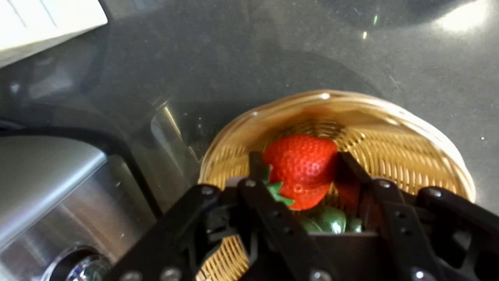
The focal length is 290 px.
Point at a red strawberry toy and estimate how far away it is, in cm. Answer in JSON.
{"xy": [302, 168], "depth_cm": 15.7}
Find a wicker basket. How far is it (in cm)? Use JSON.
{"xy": [331, 95], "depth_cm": 14.0}
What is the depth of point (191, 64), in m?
0.198
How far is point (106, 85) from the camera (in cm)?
22.1
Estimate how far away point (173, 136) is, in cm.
23.0
